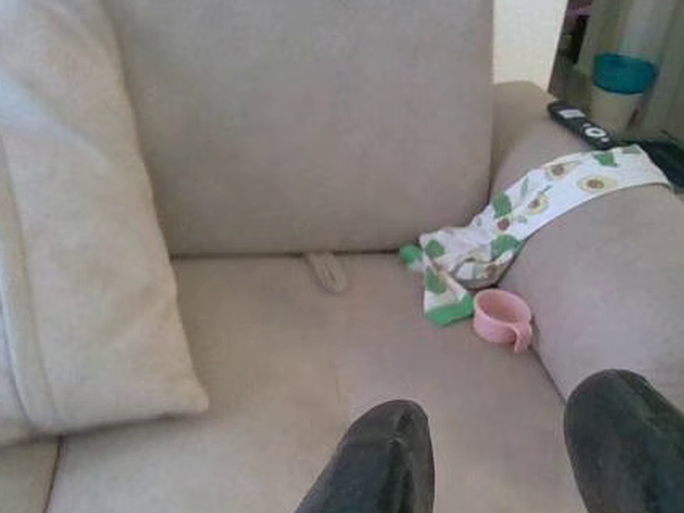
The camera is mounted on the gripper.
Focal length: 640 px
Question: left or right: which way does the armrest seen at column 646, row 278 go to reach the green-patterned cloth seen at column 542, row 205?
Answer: Left

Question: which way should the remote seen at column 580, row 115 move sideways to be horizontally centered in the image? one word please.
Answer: Left

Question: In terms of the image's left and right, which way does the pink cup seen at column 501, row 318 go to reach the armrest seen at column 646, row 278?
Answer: Right

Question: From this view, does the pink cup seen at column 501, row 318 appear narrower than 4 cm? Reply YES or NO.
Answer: NO

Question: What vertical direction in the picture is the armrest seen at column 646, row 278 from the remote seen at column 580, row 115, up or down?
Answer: Down

